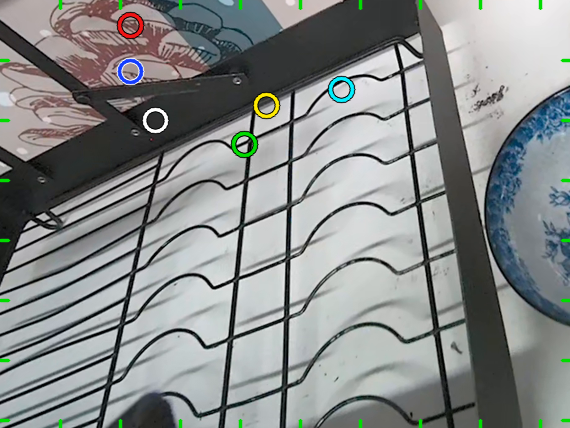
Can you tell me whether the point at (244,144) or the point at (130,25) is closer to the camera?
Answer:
The point at (244,144)
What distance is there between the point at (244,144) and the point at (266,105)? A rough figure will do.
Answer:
0.03 metres
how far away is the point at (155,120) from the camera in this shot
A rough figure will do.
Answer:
0.49 metres
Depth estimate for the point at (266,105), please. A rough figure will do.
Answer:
0.46 metres
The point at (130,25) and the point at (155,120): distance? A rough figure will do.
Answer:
0.13 metres
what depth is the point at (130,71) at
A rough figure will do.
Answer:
0.62 metres
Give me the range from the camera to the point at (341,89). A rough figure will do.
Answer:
0.42 metres
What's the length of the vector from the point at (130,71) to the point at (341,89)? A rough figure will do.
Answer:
0.28 metres
